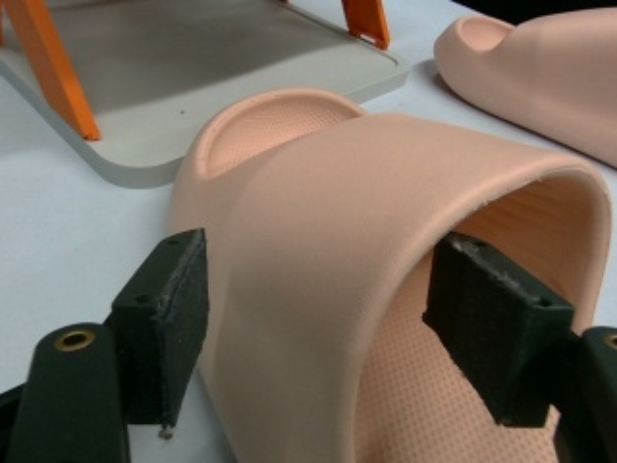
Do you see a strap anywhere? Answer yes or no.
yes
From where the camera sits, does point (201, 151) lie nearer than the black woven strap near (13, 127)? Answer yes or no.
This photo doesn't show any black woven strap.
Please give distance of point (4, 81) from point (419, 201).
24.5 centimeters
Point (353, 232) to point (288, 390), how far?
3.6 centimeters
